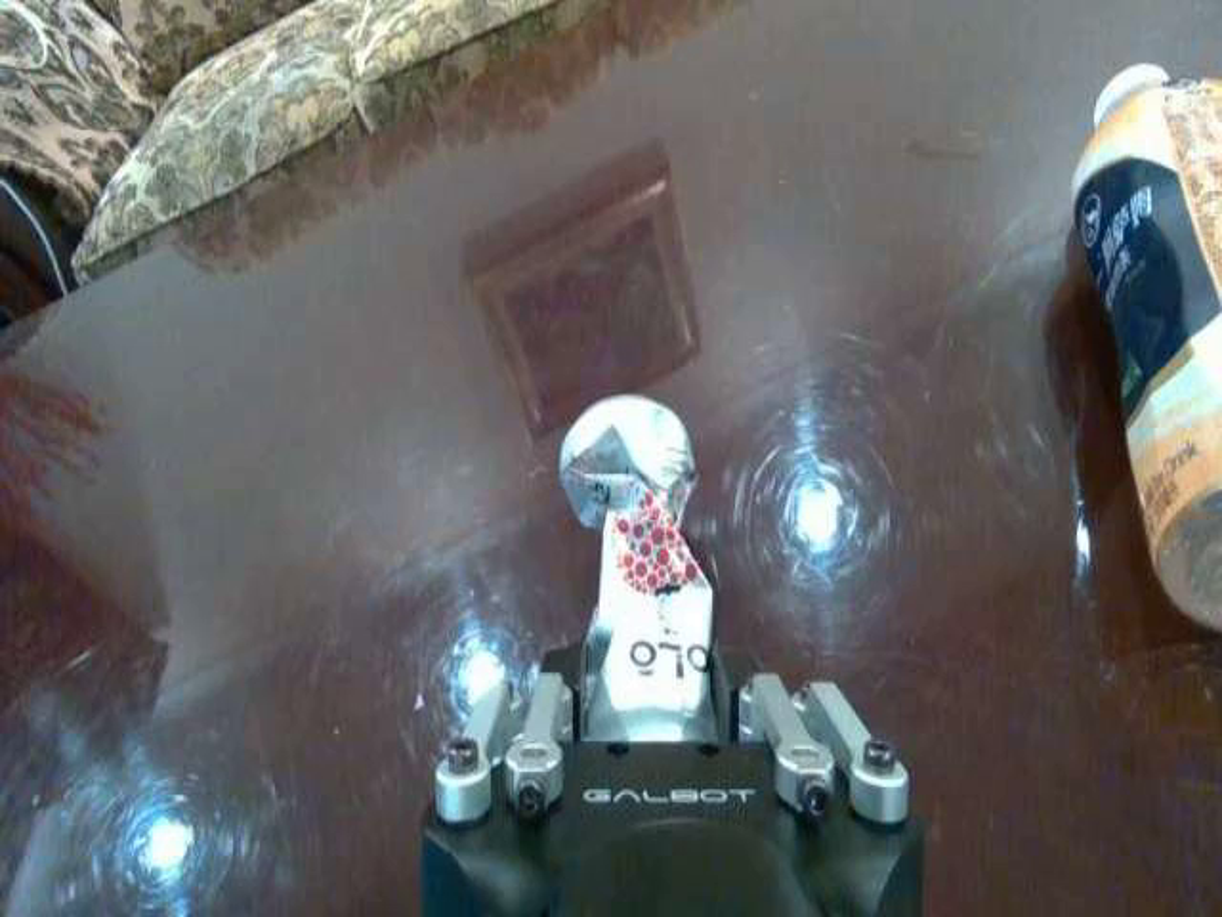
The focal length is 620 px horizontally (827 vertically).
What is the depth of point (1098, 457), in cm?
26.3
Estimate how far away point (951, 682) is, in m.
0.23
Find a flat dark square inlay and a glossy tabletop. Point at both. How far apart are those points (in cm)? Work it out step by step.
Flat dark square inlay: pixel (594, 316), depth: about 40.8 cm
Glossy tabletop: pixel (382, 461), depth: about 39.3 cm
Difference in the image plane: about 15.2 cm
Depth difference = 40.8 - 39.3 = 1.5 cm
Total distance = sqrt(difference in the image plane^2 + depth difference^2) = sqrt(15.2^2 + 1.5^2) = 15.3 cm
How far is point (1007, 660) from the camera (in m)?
0.23
